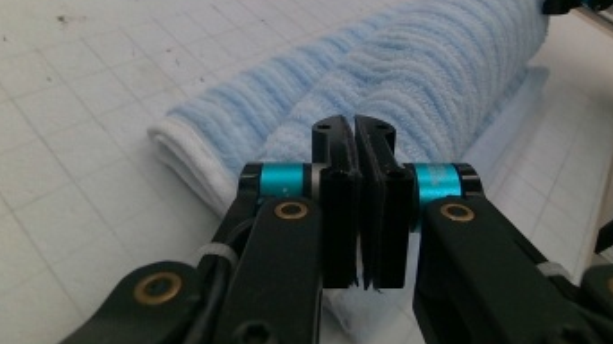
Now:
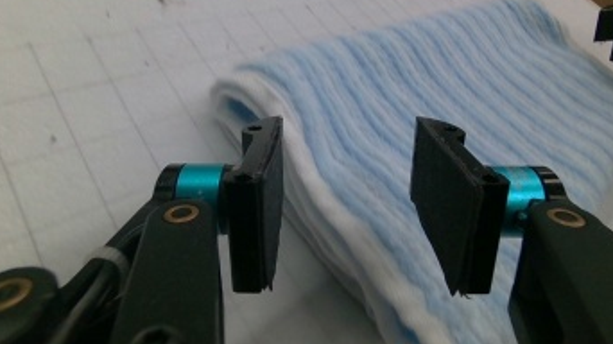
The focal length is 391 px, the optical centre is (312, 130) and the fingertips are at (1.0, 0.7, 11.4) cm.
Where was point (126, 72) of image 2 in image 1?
[27, 89]
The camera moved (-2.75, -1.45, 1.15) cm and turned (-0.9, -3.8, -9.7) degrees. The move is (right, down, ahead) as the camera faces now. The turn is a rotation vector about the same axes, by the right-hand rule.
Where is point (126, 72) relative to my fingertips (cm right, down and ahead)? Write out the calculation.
Same point in image 1: (27, 89)
Lens distortion: small
Without the rotation = (27, 89) rotated by (0.9, 3.8, 9.7) degrees = (75, 41)
Shift in x = 75 − 126 = -51 px
Pixels from centre = 75 − 312 = -237 px
Depth = (focal length × move right − pixels from centre × move ahead) ÷ shift = (391 × (-2.75) − (-237) × 1.15) ÷ (-51) = (-1075.25 − (-272.55)) ÷ (-51) = -802.7 ÷ (-51) = 15.7 cm
Right of the camera = (x − centre x) × depth ÷ focal length = (126 − 312) × 15.7 ÷ 391 = -7.5 cm
Down from the camera = (y − centre y) × depth ÷ focal length = (72 − 130) × 15.7 ÷ 391 = -2.3 cm
Offset = (right, down, depth) − fingertips = (-7.5, -2.3, 15.7) − (1.0, 0.7, 11.4) = (-8.5, -3.0, 4.3) cm
Between the fingers? no
